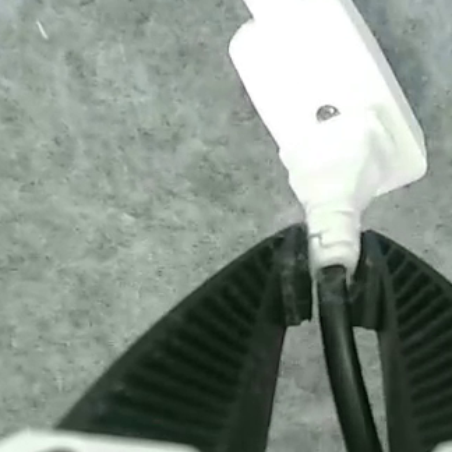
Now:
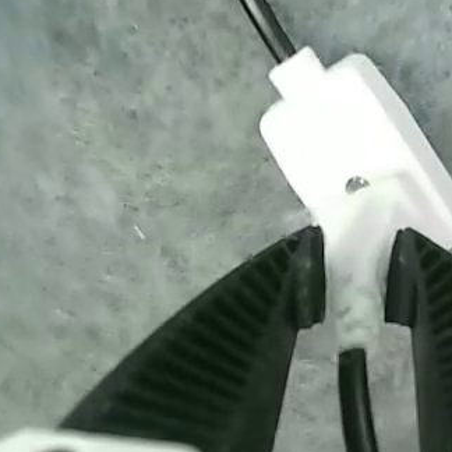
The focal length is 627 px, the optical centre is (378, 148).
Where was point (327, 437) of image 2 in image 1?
hidden
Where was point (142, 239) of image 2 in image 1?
[45, 38]
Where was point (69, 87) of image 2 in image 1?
out of view
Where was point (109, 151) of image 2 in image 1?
out of view
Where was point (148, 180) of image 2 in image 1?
out of view
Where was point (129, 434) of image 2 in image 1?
on the gripper
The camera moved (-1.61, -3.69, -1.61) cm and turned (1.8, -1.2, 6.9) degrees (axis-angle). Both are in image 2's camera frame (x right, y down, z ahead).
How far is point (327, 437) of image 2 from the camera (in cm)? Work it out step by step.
Same point in image 1: hidden, so can't triangulate
Depth by eye ≈ 20.4 cm
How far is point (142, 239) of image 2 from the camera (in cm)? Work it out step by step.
Same point in image 1: (45, 38)
Lens distortion: small
Corrected for the turn = (45, 38) rotated by (-1.8, 1.2, -6.9) degrees = (53, 99)
Parallax in y = 99 - 239 = -140 px
Pixels from centre = 99 - 148 = -49 px
Depth = (focal length × move down - pixels from centre × move ahead) / parallax = (627 × (-3.69) - (-49) × (-1.61)) / (-140) = (-2313.63 - 78.89) / (-140) = -2392.52 / (-140) = 17.1 cm
